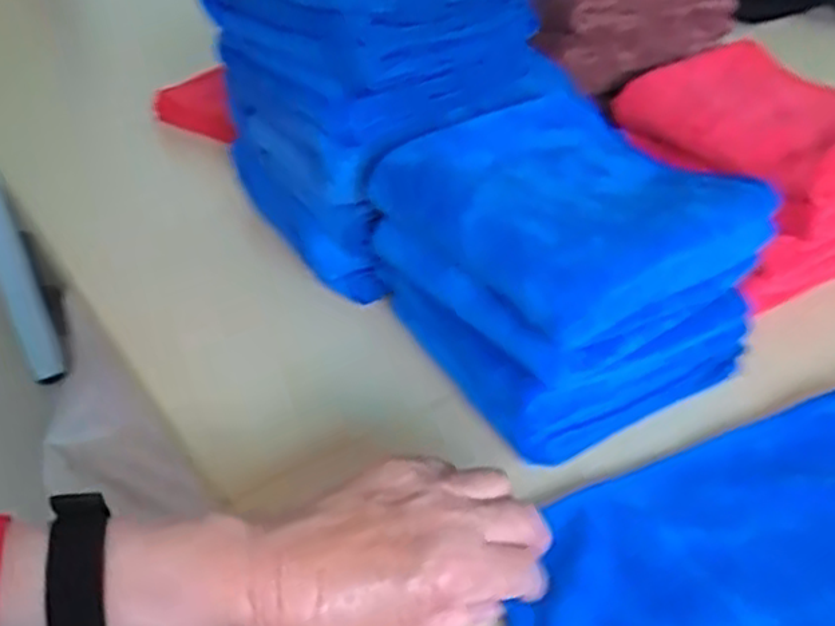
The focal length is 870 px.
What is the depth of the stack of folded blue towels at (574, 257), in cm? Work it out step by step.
Opposite edges: (374, 237), (773, 237)
Actual size ≈ 23.1 cm
Size in the image = 773 - 374 = 399 px
Depth = focal length * actual size / size in the image = 870 * 23.1 / 399 = 50.4 cm
